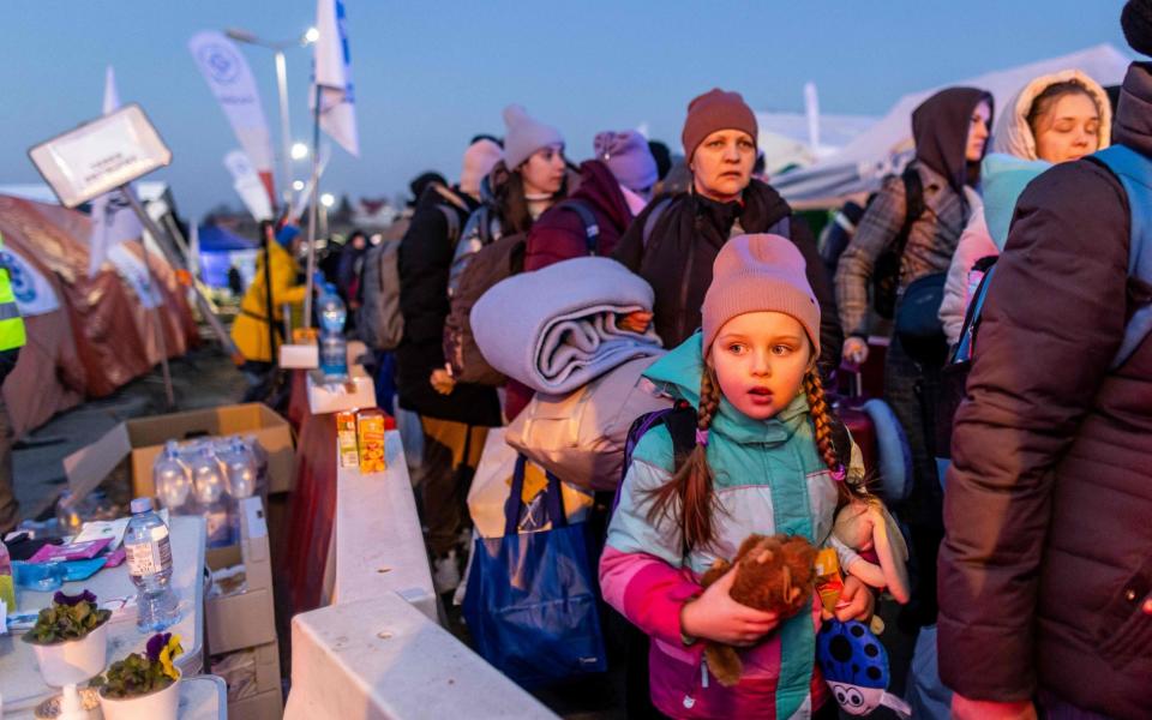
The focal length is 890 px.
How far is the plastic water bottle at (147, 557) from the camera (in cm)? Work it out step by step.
Edges: (140, 498), (160, 631)
Real size: about 38.8 cm
Size in the image = sqrt((160 - 140)^2 + (631 - 498)^2) = 134 px
Depth = focal length * real size / size in the image = 890 * 38.8 / 134 = 257.7 cm
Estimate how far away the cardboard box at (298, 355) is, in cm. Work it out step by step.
Edges: (278, 357), (318, 356)
Real size: about 29.3 cm
Size in the image = sqrt((318 - 278)^2 + (357 - 356)^2) = 40 px
Depth = focal length * real size / size in the image = 890 * 29.3 / 40 = 651.9 cm
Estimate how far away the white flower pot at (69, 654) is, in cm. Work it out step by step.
Edges: (37, 665), (107, 643)
Real size: about 17.8 cm
Size in the image = sqrt((107 - 37)^2 + (665 - 643)^2) = 73 px
Depth = focal length * real size / size in the image = 890 * 17.8 / 73 = 217.0 cm
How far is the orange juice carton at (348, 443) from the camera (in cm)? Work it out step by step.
Edges: (346, 411), (349, 468)
Real size: about 25.0 cm
Size in the image = sqrt((349 - 346)^2 + (468 - 411)^2) = 57 px
Depth = focal length * real size / size in the image = 890 * 25.0 / 57 = 390.4 cm
